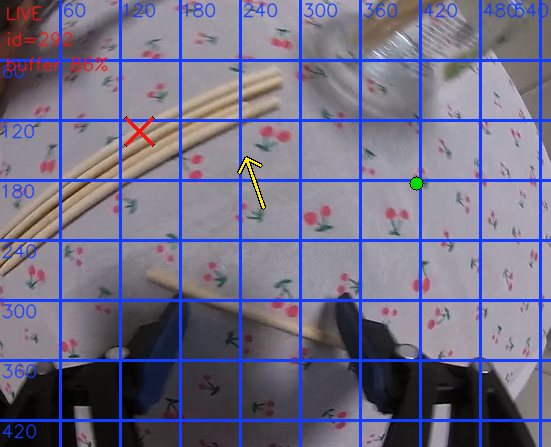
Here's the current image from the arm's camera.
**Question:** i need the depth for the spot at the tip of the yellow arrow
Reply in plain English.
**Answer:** About 0.135 m.

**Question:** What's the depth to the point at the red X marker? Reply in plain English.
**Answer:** About 0.128 m from the camera.

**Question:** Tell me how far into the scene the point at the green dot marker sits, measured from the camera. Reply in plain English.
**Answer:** The camera is 0.144 m from the point at the green dot marker.

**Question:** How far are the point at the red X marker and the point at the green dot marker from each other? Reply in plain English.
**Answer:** About 0.158 m, straight-line.

